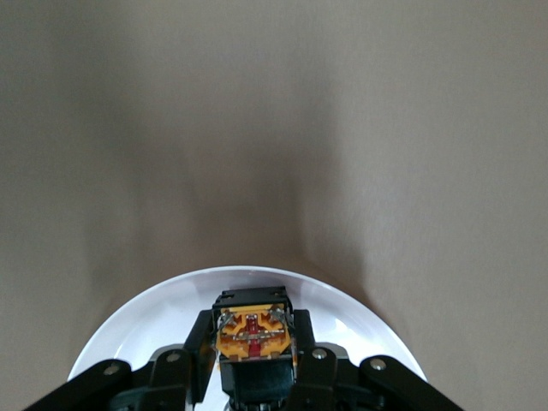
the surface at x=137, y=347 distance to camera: 6.5 in
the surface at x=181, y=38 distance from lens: 6.3 in
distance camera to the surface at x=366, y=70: 6.2 in
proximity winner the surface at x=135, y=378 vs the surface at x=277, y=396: The surface at x=135, y=378
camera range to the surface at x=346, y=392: 4.1 in
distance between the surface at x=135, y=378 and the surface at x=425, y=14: 7.6 in
